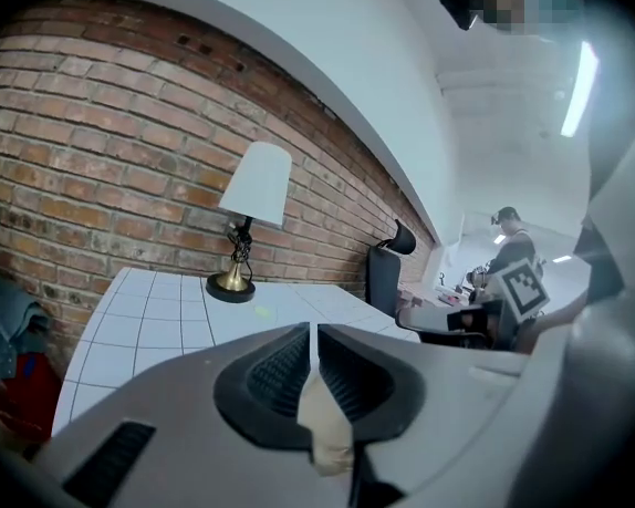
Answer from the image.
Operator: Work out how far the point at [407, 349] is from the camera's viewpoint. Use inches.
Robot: Approximately 2.7 inches
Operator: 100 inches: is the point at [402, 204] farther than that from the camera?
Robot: No
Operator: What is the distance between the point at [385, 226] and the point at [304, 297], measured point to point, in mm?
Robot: Approximately 808 millimetres
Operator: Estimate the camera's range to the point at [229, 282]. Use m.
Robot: Approximately 0.391 metres
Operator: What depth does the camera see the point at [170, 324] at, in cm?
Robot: Approximately 22.0 centimetres
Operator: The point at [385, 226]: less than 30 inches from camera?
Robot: No
